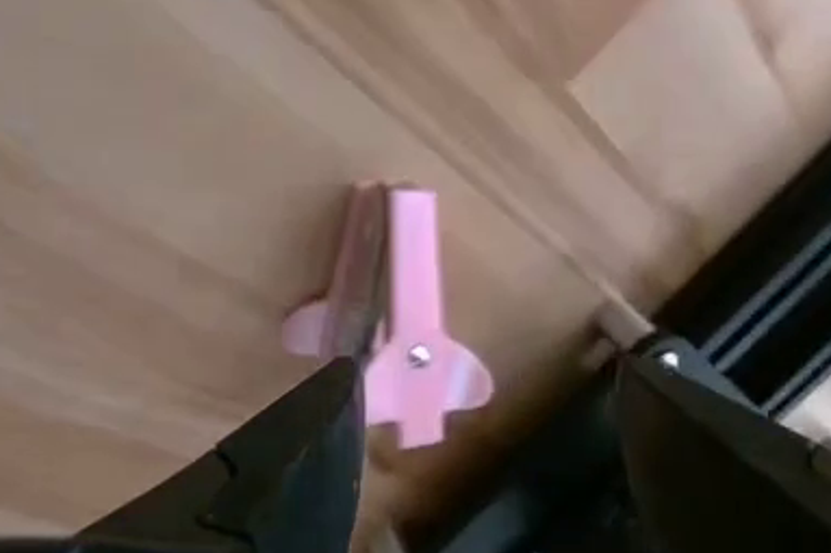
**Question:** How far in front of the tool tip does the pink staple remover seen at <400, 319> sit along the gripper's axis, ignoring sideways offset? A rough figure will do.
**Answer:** 4 centimeters

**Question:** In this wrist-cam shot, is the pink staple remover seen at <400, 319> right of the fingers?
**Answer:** No

